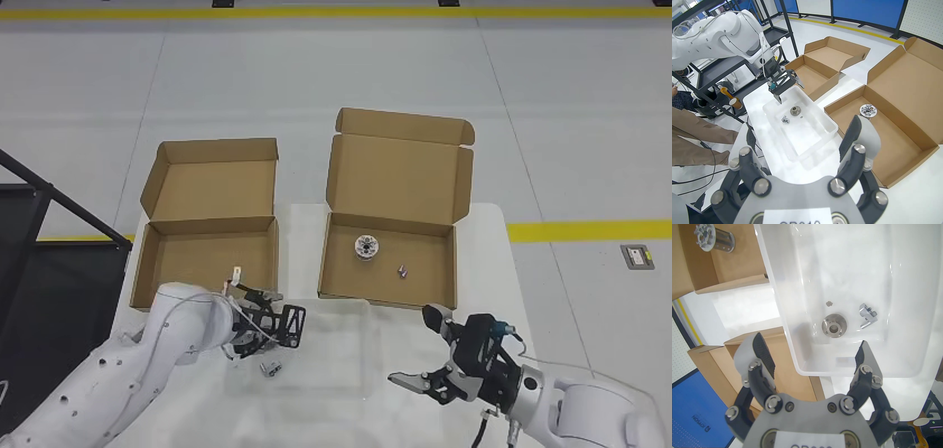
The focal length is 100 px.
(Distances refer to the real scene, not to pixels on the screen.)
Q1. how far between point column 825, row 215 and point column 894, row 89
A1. 478 millimetres

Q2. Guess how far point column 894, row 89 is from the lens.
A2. 366 millimetres

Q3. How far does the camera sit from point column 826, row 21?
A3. 2263 millimetres

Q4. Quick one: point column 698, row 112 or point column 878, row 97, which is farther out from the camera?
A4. point column 698, row 112

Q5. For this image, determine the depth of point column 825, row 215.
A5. 47 millimetres

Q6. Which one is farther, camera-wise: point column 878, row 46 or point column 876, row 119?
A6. point column 878, row 46

